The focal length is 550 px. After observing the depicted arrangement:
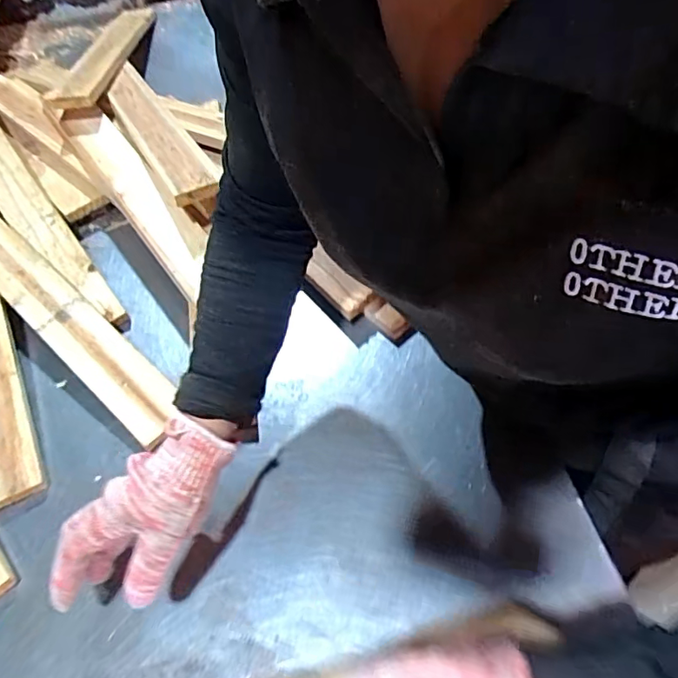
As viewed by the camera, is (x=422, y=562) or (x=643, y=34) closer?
(x=643, y=34)

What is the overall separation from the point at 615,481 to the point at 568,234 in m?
0.347

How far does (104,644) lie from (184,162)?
0.473 metres

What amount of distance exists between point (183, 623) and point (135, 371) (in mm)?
261

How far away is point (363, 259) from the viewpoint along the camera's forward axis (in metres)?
0.273

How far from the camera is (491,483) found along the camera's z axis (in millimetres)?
491

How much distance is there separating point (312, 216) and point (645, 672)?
248 millimetres

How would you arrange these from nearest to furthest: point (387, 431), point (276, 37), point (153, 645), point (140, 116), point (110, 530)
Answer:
point (276, 37) → point (110, 530) → point (153, 645) → point (387, 431) → point (140, 116)

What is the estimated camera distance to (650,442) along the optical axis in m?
0.411

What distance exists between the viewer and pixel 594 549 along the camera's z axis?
44.9 cm

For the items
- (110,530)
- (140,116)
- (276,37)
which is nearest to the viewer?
(276,37)

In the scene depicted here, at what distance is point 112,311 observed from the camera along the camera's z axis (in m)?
0.631

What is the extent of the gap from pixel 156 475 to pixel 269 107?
0.269m

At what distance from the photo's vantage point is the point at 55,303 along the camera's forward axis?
615mm

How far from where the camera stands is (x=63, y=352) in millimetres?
586

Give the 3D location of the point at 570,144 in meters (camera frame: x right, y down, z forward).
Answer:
(0.078, -0.066, 0.185)

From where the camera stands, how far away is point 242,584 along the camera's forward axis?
46.0 cm

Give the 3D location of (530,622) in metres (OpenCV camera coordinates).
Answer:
(0.102, 0.151, 0.292)

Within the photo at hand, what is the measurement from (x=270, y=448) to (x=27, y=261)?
38.0 centimetres

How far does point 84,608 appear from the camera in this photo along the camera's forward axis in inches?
18.00

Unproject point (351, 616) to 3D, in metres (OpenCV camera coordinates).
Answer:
(0.010, 0.220, 0.434)

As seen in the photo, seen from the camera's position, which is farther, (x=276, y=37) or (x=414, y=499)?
(x=414, y=499)

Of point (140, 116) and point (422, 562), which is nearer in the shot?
point (422, 562)
